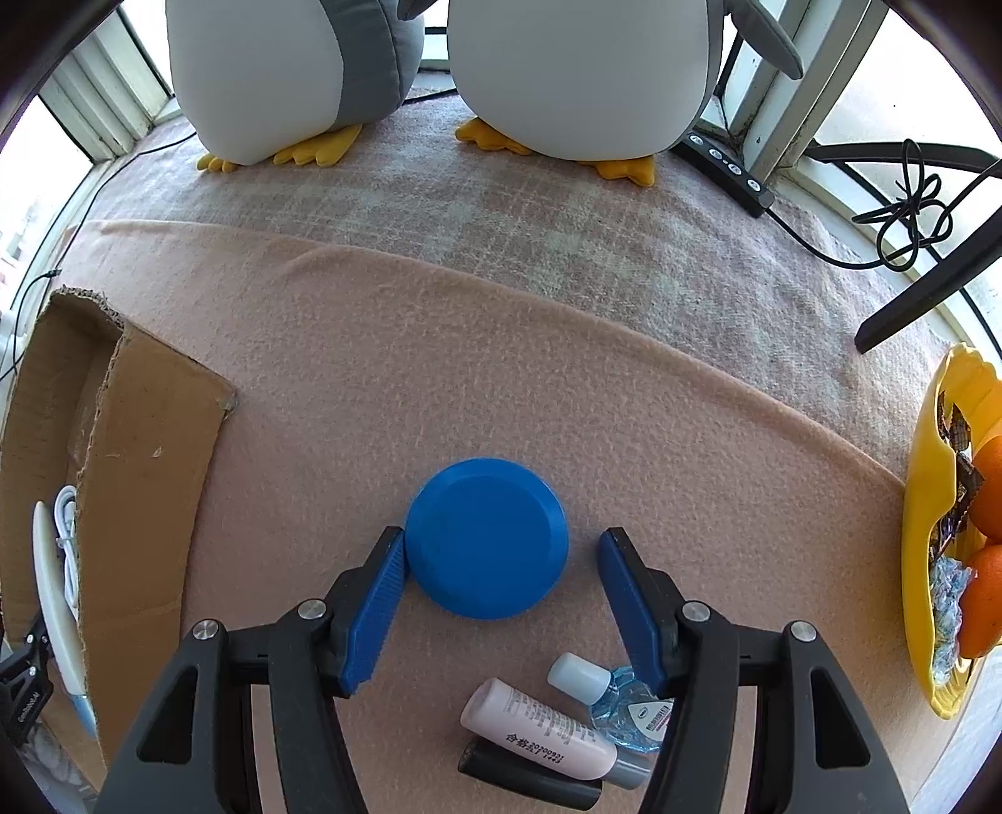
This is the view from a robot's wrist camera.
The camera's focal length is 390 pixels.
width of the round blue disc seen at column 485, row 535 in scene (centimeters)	5
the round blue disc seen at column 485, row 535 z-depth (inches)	4
